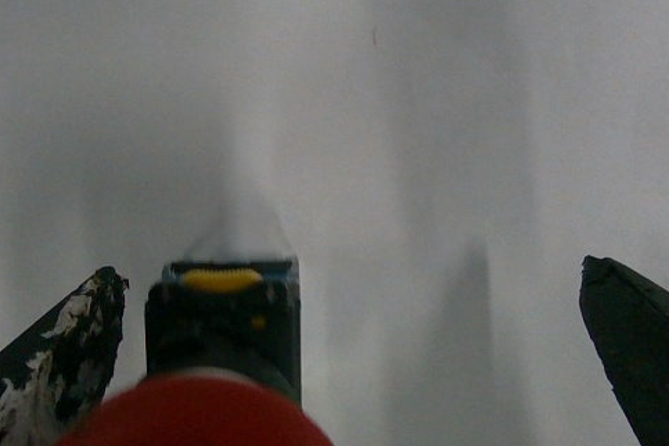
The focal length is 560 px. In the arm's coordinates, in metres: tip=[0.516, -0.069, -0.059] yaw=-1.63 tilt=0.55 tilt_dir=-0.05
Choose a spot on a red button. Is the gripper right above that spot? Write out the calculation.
Red button: at (195, 428)
Where the gripper would land: (352, 264)
Error right in the picture ≈ -0.021 m
Error up in the picture ≈ -0.007 m
Picture right, in the arm's axes = (cos(yaw), sin(yaw)) = (cos(-1.63), sin(-1.63)) = (-0.059, -0.998)
Picture up, in the arm's axes = (-sin(yaw), cos(yaw)) = (0.998, -0.059)
Move = error right * picture right + error up * picture up = -0.021 * (-0.059, -0.998) + (-0.007) * (0.998, -0.059) = (-0.006, 0.021) m
Goal = tip + move = (0.516, -0.069) + (-0.006, 0.021) = (0.510, -0.048) m
Length of the move = sqrt((-0.006)^2 + 0.021^2) = 0.022 m
Lined up (within 0.02 m)? 0.022 >= 0.02, so no
